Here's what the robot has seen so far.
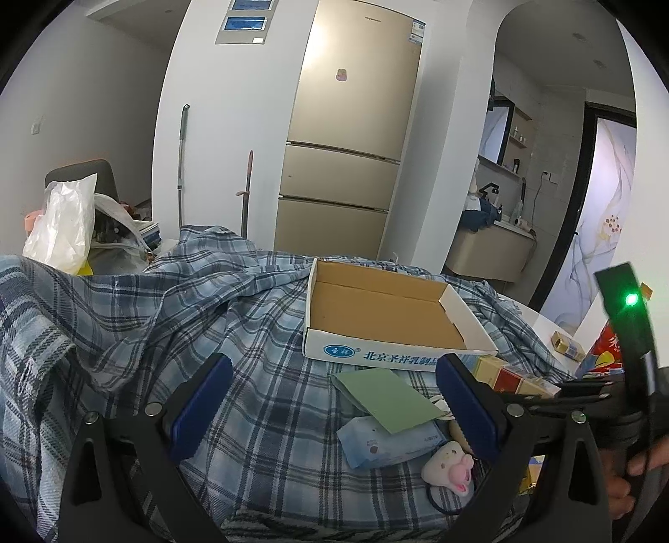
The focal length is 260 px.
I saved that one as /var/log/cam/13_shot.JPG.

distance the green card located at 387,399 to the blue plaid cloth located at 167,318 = 23.9 cm
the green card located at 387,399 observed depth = 21.0 cm
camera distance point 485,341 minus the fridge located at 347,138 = -70.3 cm
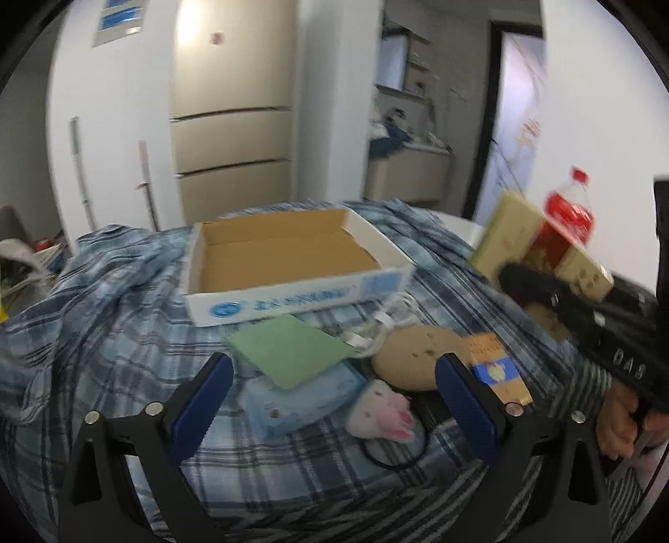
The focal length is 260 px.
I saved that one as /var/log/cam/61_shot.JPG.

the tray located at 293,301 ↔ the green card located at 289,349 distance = 6.0 cm
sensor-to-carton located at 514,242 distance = 12.1 cm
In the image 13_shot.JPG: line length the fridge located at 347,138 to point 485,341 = 100.8 cm
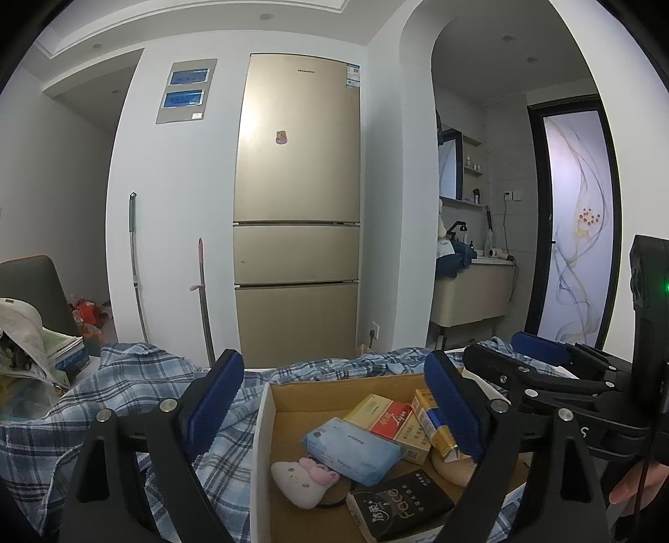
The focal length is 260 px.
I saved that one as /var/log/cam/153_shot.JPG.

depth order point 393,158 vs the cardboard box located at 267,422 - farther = point 393,158
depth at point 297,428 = 23.1 cm
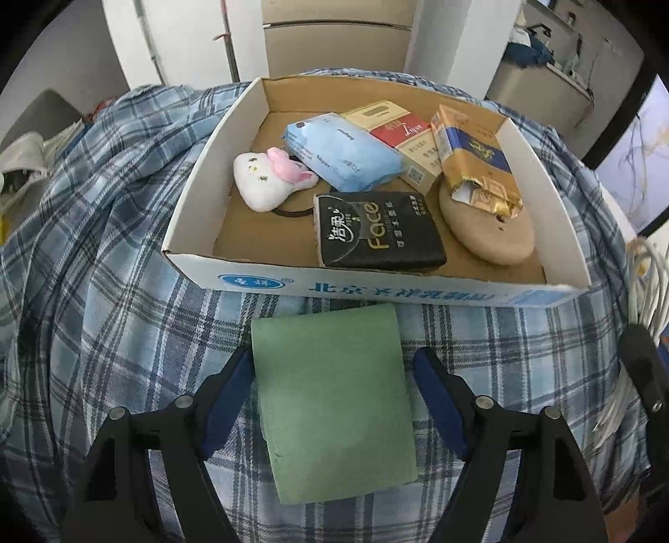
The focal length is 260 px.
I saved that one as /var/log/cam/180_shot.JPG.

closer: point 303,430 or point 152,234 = point 303,430
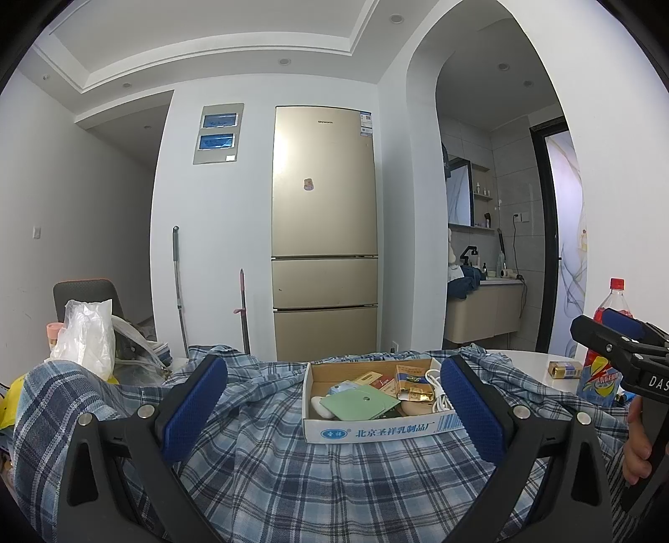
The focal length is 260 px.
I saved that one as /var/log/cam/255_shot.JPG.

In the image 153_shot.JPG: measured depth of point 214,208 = 132.6 cm
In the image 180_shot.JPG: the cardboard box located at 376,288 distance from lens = 11.1 cm
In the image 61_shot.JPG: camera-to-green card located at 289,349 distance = 19.4 cm
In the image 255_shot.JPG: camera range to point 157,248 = 149.7 cm
